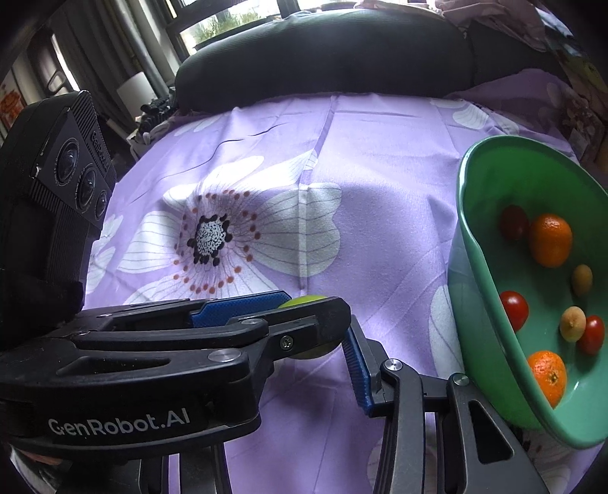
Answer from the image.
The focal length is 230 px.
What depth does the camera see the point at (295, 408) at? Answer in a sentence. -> The point at (295, 408) sits about 11.8 centimeters away.
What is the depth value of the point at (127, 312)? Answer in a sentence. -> The camera is 8.7 centimeters from the point at (127, 312).
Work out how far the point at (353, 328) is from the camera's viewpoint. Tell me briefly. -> Roughly 10.0 centimeters.
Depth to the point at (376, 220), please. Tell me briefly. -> 15.1 centimeters.
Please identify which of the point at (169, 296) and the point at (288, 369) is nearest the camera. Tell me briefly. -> The point at (288, 369), I think.
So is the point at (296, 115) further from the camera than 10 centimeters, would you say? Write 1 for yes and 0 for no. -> 1
